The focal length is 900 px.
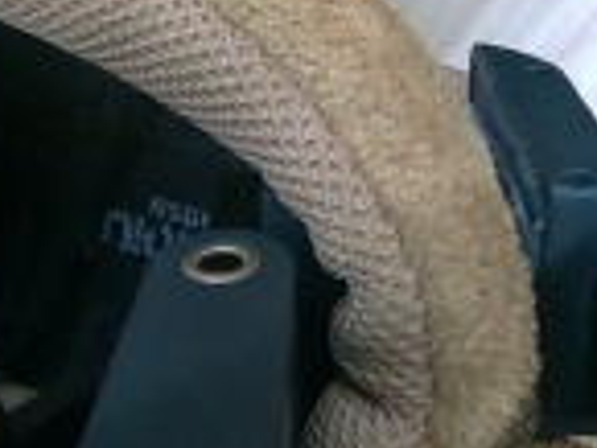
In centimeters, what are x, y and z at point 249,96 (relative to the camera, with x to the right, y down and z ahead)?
(-0.4, -1.1, 7.8)

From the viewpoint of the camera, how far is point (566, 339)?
0.287 feet

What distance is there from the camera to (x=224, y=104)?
0.079 meters

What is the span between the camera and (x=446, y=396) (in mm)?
81

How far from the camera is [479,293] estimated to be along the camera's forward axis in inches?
3.13

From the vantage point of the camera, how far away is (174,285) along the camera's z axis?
0.255ft

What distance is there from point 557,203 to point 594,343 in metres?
0.014

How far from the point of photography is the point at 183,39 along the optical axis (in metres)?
0.077

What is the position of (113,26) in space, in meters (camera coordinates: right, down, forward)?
(-0.016, -0.017, 0.077)

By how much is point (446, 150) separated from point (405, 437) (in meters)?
0.027

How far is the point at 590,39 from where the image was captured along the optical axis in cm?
36.9

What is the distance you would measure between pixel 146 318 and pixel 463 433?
30mm

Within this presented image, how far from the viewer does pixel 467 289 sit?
79mm

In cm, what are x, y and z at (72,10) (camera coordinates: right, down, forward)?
(-2.0, -1.9, 7.7)

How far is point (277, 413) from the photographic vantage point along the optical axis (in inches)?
2.48

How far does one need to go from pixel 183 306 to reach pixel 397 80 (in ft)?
0.088

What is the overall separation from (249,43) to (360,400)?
3.5 cm
